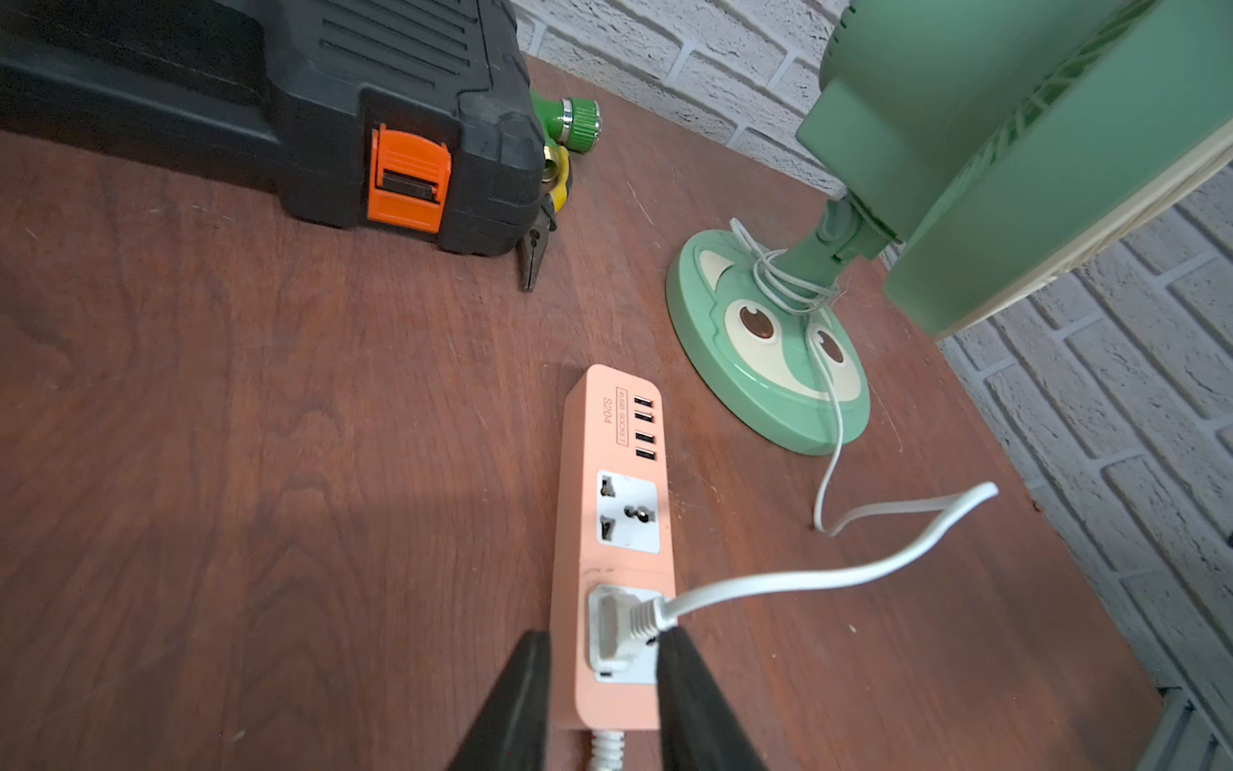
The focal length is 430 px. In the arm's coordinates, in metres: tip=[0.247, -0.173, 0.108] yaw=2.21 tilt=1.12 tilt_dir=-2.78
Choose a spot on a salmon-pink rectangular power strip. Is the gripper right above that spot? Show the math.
Salmon-pink rectangular power strip: pixel (614, 523)
Spot straight below the gripper: (480, 663)
Offset right in the image ≈ 0.042 m
Offset up in the image ≈ 0.050 m
Image right, in the arm's axes = (cos(yaw), sin(yaw)) = (cos(2.21), sin(2.21)) = (-0.597, 0.803)
Image up, in the arm's axes = (-sin(yaw), cos(yaw)) = (-0.803, -0.597)
Move = offset right × image right + offset up × image up = 0.042 × (-0.597, 0.803) + 0.050 × (-0.803, -0.597) = (-0.065, 0.004) m
Goal = tip + move = (0.247, -0.173) + (-0.065, 0.004) = (0.182, -0.169) m
Length of the move = √((-0.065)² + 0.004²) = 0.065 m
Lined up (within 0.02 m)? 0.065 ≥ 0.02, so no
